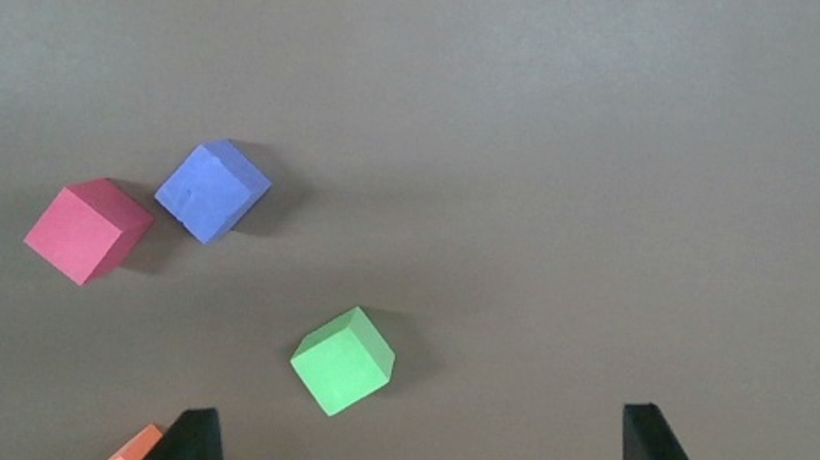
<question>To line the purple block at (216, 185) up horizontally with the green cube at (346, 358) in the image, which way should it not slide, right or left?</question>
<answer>left</answer>
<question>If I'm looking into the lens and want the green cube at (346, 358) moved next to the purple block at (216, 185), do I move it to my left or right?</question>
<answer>right</answer>
